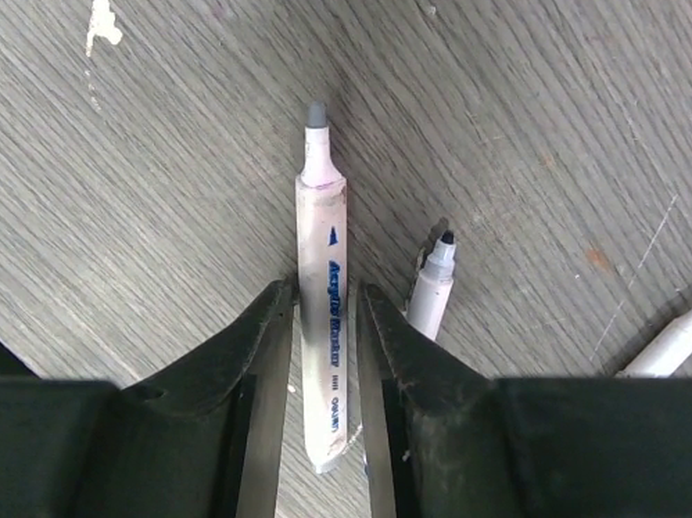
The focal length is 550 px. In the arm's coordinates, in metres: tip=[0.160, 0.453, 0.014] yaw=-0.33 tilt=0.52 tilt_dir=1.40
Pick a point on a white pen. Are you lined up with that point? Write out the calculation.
White pen: at (681, 337)
Where the gripper would land: (322, 294)
Gap right in the picture ≈ 0.093 m
Gap up in the picture ≈ -0.006 m
Picture right, in the arm's axes = (cos(yaw), sin(yaw)) = (cos(-0.33), sin(-0.33)) = (0.946, -0.324)
Picture up, in the arm's axes = (-sin(yaw), cos(yaw)) = (0.324, 0.946)
Move = gap right × picture right + gap up × picture up = 0.093 × (0.946, -0.324) + (-0.006) × (0.324, 0.946) = (0.086, -0.036) m
Target = tip + move = (0.160, 0.453) + (0.086, -0.036) = (0.246, 0.417) m
Length of the move = √(0.086² + (-0.036)²) = 0.093 m
Lined up (within 0.02 m)? 0.093 ≥ 0.02, so no
